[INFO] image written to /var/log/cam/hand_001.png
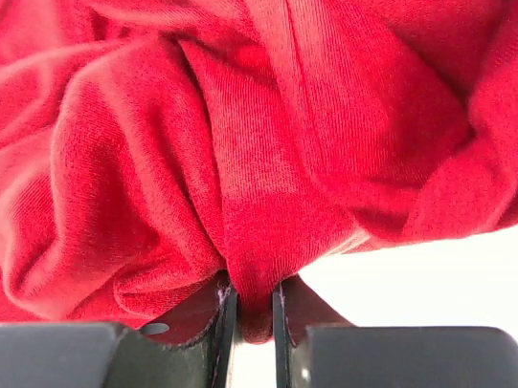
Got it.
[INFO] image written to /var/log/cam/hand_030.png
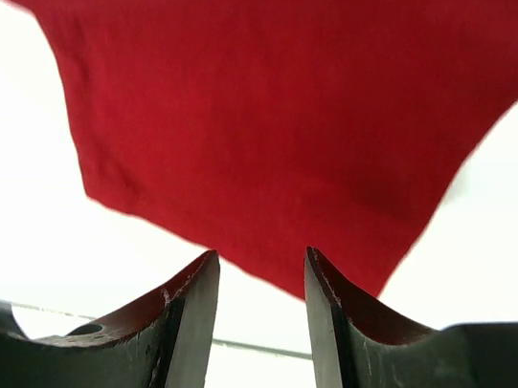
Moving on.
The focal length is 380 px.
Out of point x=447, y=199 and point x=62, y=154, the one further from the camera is point x=62, y=154.
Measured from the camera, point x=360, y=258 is 19.9 cm away.
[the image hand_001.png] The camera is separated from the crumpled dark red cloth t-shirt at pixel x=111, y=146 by 11.5 cm.
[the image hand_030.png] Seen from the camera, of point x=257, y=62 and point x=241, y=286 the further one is point x=241, y=286.
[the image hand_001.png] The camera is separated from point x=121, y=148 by 11.6 cm.
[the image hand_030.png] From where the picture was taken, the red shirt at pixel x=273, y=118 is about 17.6 cm away.
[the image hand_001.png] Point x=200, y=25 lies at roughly 12.1 cm from the camera.
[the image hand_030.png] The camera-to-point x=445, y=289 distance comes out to 18.8 cm.
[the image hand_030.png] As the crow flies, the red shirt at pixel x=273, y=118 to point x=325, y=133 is 2.5 cm.
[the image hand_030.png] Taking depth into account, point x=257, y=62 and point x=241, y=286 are 14.7 cm apart.
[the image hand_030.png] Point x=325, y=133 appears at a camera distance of 16.9 cm.
